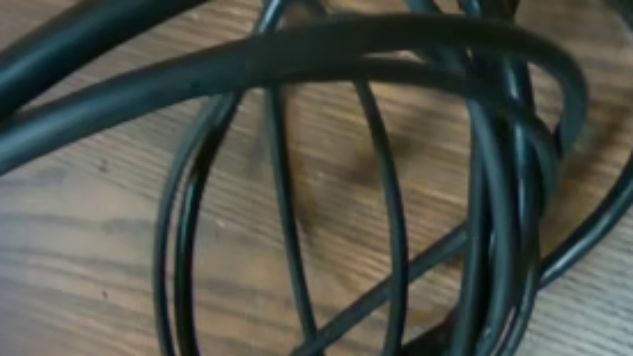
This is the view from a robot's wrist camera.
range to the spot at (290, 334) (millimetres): 240
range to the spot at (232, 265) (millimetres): 249
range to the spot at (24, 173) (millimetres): 318
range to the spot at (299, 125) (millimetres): 213
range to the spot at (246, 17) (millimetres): 215
